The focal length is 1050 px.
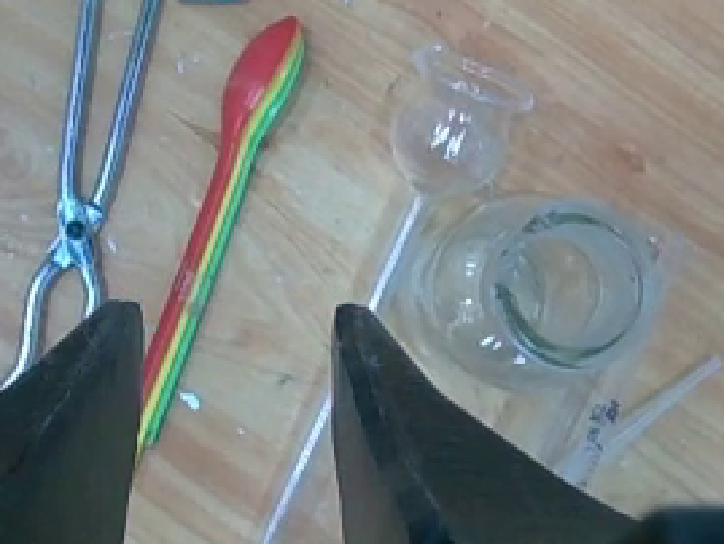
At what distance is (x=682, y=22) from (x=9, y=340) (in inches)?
8.30

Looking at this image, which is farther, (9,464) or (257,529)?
(257,529)

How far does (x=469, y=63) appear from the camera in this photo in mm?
270

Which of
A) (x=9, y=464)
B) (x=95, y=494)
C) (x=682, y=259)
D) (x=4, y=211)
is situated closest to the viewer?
(x=9, y=464)

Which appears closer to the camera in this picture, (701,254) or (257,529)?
(257,529)

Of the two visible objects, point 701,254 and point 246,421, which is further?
point 701,254

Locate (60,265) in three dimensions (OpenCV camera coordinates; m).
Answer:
(-0.081, -0.002, 0.275)

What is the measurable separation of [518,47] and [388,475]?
23.1 cm

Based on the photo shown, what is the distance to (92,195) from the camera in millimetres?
277

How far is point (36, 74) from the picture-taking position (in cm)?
27.9

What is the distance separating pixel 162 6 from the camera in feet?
0.935

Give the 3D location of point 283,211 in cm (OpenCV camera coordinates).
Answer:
(-2.2, -1.7, 28.7)

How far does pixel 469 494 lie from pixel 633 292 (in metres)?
0.145

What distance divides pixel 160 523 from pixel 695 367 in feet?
0.504

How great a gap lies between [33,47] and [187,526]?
136 millimetres

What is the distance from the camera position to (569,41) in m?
0.303

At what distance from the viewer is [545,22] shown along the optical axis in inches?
11.88

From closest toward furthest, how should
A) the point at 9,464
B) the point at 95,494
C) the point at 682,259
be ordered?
the point at 9,464
the point at 95,494
the point at 682,259

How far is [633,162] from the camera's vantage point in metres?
0.304

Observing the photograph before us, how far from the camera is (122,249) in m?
0.280

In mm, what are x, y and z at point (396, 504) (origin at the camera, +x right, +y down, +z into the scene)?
(2, 18, 81)

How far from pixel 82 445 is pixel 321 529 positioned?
190 mm

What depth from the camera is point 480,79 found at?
0.899ft
